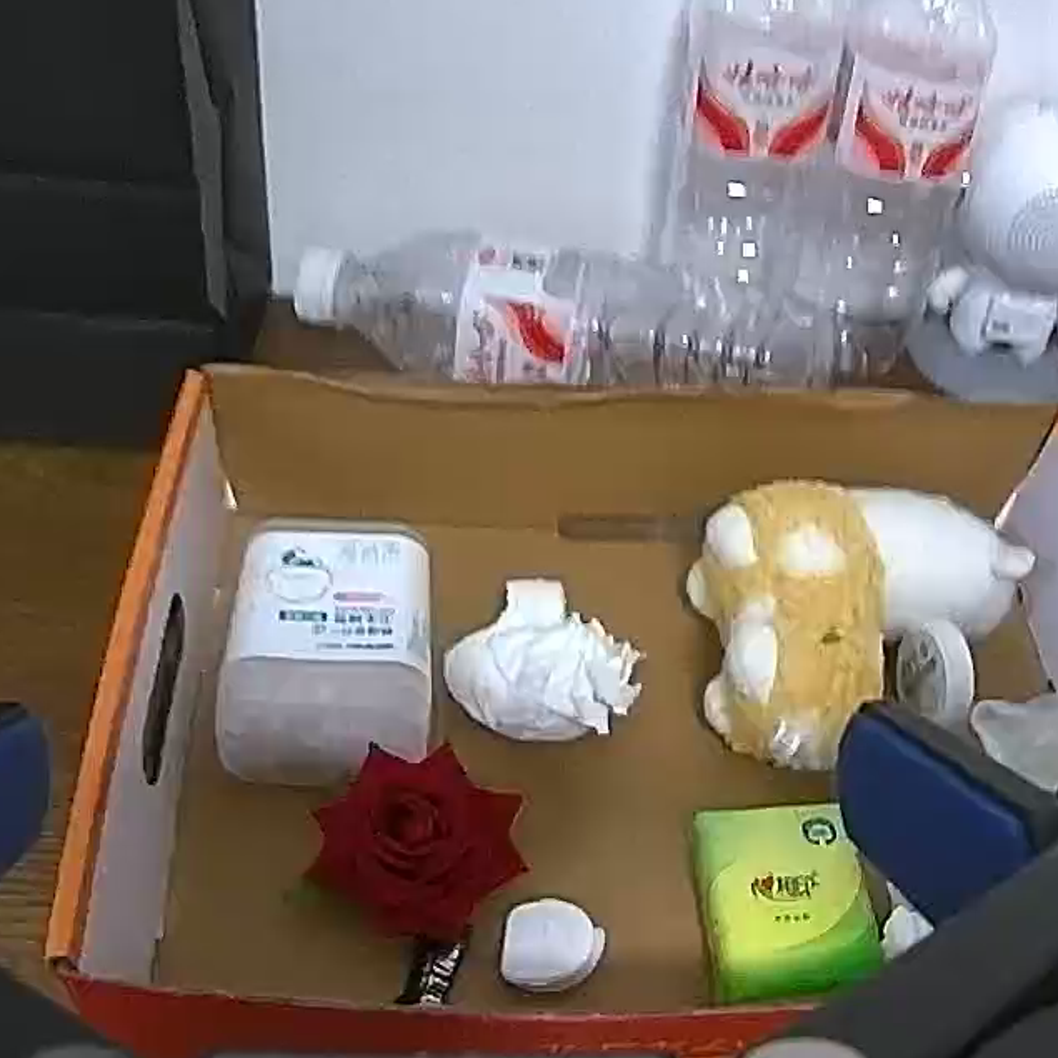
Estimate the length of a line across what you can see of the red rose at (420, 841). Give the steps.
Actual span ~ 5.2 cm
Edges: (346, 789), (492, 891)
Span in the image = sqrt((492 - 346)**2 + (891 - 789)**2) = 178 px
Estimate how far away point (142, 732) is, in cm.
33.7
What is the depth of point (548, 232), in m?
0.577
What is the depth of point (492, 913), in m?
0.347
